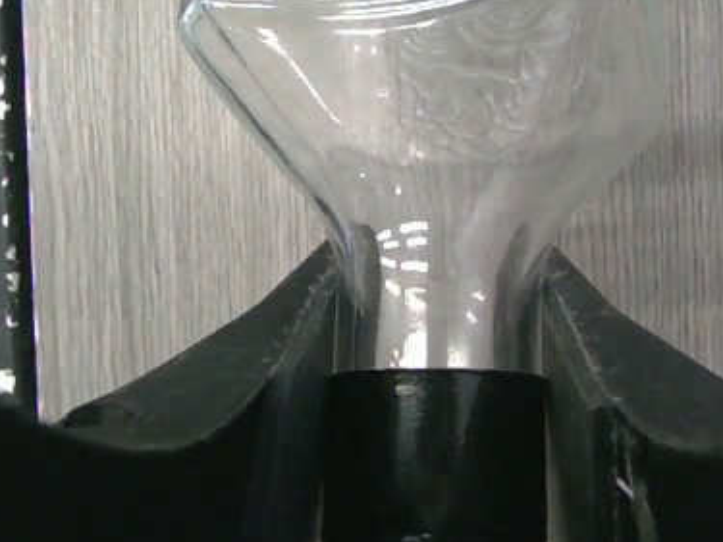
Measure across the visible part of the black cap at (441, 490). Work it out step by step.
True size ≈ 2.8 cm
Edges: (326, 490), (544, 490)
Size in the image = 544 − 326 = 218 px
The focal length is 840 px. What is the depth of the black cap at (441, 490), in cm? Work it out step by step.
Depth = focal length × true size / size in the image = 840 × 2.8 / 218 = 10.8 cm
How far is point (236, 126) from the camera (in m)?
0.242
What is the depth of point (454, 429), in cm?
10.5
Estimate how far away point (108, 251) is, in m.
0.250
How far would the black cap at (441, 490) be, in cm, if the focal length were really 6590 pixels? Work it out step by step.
Depth = focal length × true size / size in the image = 6590 × 2.8 / 218 = 84.6 cm
